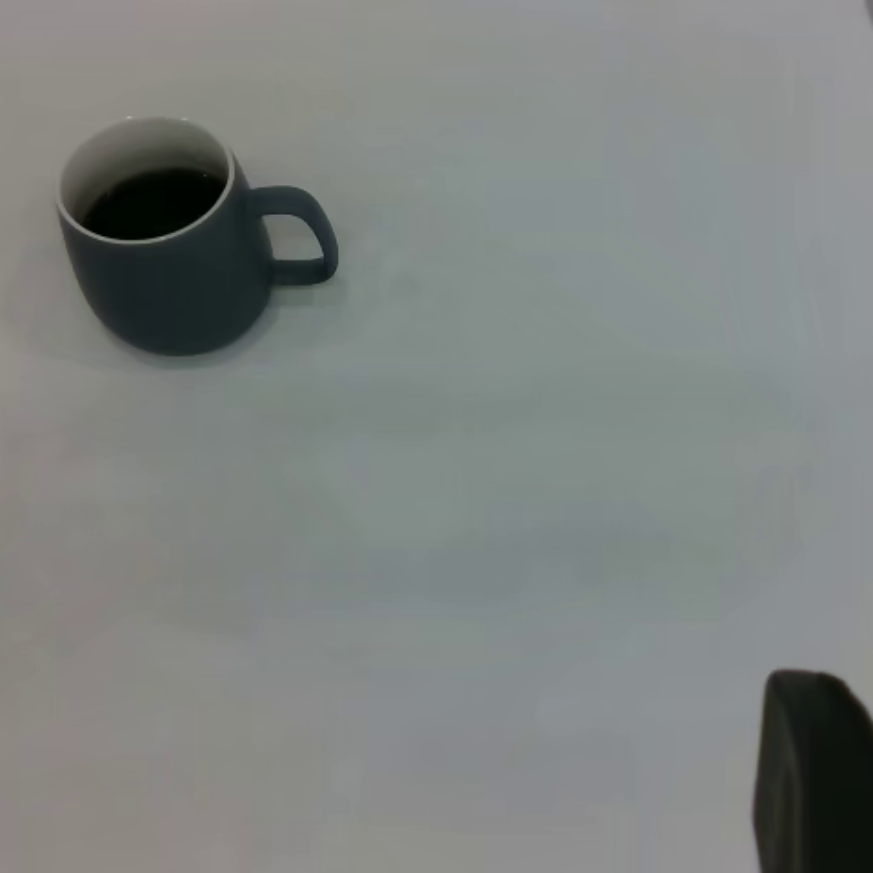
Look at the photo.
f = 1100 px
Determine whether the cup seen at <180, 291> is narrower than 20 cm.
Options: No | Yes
Yes
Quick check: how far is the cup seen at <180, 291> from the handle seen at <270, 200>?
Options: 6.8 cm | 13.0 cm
6.8 cm
